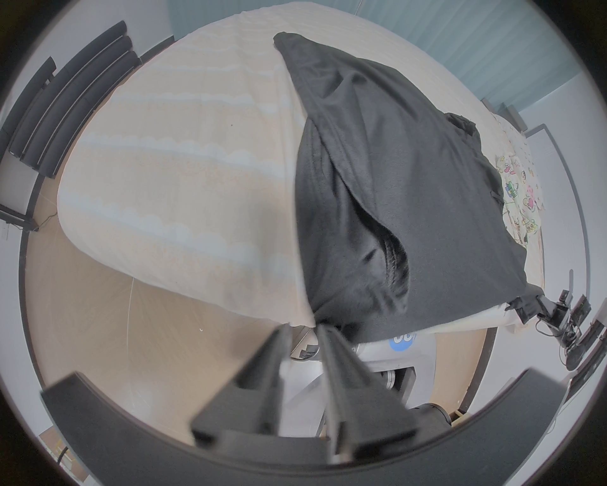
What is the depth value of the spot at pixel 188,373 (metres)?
0.424 m.
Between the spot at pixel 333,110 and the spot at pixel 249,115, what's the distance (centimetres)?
~8.8 cm
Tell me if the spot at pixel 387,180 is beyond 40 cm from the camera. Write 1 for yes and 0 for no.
0
